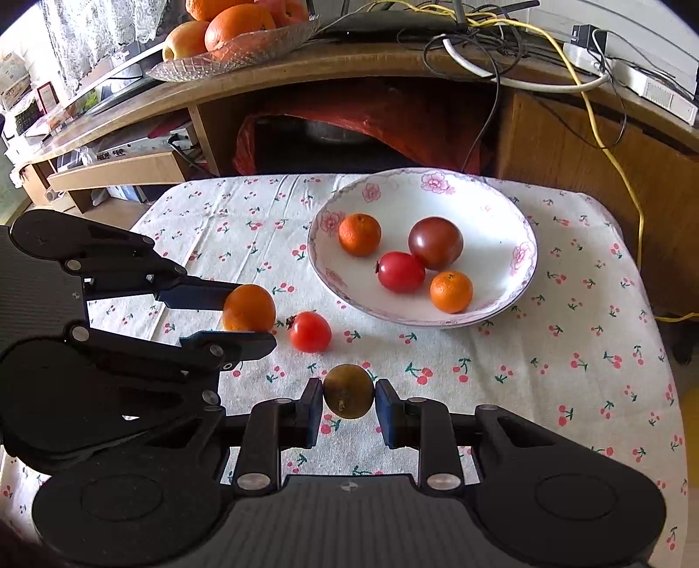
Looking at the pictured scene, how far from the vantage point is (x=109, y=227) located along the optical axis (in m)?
0.128

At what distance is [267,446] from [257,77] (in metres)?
0.358

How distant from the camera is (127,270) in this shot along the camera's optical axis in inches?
4.87

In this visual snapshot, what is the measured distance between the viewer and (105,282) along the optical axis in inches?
4.56

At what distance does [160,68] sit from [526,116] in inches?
15.53

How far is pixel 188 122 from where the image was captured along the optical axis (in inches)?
15.15

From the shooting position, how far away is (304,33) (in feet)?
0.886

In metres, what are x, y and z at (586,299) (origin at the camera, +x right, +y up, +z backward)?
(0.192, 0.007, -0.216)

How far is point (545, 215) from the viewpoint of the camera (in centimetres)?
27.1

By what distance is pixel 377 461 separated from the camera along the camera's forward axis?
0.176 metres

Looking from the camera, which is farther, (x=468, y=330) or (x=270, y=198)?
(x=270, y=198)

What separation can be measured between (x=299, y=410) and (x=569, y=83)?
0.352 m

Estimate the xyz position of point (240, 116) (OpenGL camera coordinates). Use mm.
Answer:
(-169, 289, -405)

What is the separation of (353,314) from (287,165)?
11.79 inches

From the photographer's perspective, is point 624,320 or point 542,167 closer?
point 624,320

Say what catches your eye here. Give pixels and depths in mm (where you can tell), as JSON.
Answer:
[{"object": "smooth red tomato", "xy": [401, 271], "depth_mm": 222}, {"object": "white cloth", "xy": [545, 375], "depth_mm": 189}, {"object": "cut-glass dish", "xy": [245, 47]}, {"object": "shiny loose tomato", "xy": [310, 331], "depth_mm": 209}, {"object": "shallow oval white bowl", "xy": [480, 196], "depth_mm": 266}]

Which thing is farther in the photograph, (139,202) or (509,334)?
(139,202)

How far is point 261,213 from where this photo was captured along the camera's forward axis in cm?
31.9
